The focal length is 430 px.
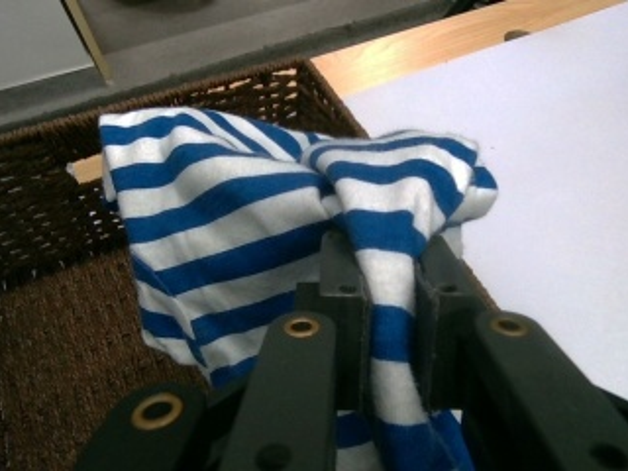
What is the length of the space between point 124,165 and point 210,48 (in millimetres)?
1498

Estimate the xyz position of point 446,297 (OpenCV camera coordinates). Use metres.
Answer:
(0.024, 0.011, 0.075)

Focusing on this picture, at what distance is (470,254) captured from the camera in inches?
13.48

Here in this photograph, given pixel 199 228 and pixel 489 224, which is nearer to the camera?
pixel 199 228

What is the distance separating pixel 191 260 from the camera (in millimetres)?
132

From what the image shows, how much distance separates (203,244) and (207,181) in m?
0.019

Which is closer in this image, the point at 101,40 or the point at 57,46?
the point at 57,46

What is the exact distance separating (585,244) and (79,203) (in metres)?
0.393

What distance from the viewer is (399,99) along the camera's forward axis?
445mm

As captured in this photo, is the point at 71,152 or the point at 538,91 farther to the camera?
the point at 538,91

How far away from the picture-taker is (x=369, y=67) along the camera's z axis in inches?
19.72

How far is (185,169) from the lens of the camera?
129 millimetres

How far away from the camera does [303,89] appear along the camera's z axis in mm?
293

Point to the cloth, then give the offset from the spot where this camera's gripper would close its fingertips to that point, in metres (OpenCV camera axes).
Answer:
(242, 197), offset (-0.035, -0.018, 0.006)

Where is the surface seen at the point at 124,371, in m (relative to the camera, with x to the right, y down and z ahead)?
(-0.123, 0.089, 0.282)

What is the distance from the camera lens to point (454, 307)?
0.248 feet

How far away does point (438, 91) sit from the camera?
454 mm

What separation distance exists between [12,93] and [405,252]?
59.19 inches
